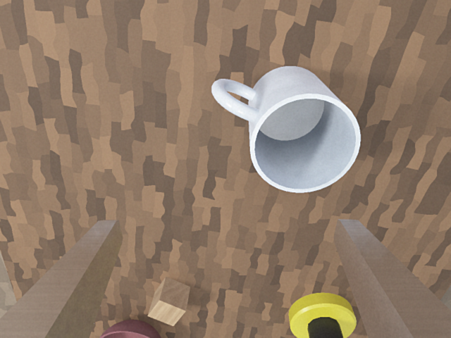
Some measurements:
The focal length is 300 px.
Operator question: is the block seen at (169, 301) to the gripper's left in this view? Yes.
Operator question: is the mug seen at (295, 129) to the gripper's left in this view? No.
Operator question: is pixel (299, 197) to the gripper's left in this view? No.
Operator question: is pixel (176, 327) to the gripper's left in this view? Yes.
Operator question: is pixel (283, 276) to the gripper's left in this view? No.
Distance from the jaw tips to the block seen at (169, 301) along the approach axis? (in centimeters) 18
